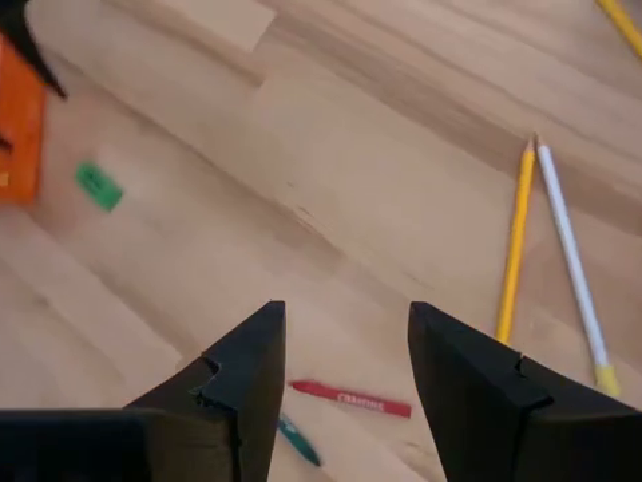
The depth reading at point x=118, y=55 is 39.5 centimeters.
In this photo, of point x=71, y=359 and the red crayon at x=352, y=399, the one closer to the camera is the red crayon at x=352, y=399.
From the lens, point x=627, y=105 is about 29.4 centimeters away.
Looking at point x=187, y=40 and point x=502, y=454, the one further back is point x=187, y=40.
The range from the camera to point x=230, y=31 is 37.1 centimeters.
